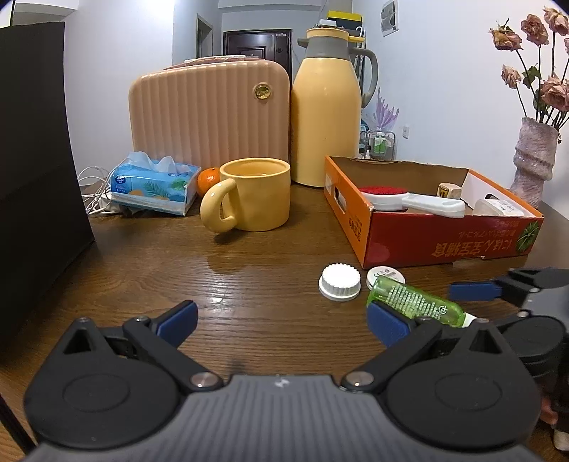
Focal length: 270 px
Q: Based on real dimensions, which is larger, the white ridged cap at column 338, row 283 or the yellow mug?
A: the yellow mug
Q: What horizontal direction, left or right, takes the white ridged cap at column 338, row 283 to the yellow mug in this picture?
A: left
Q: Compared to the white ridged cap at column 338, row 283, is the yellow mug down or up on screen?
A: up
